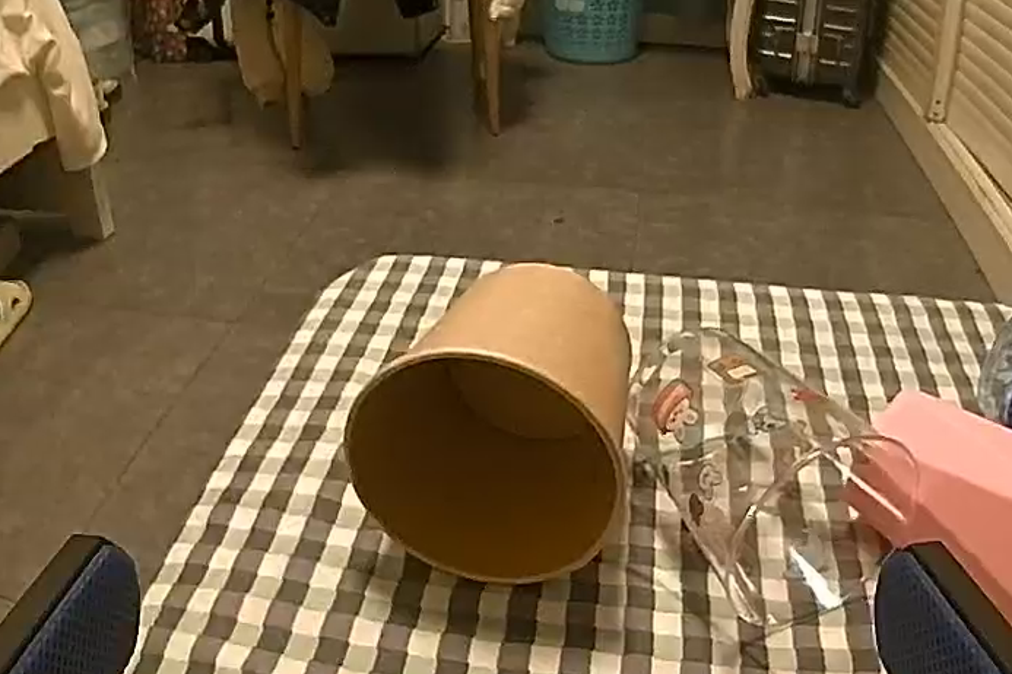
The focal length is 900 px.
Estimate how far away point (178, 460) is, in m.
1.093
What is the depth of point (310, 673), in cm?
25.1
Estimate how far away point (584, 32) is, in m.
2.507
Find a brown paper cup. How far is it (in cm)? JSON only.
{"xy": [484, 454], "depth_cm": 33.2}
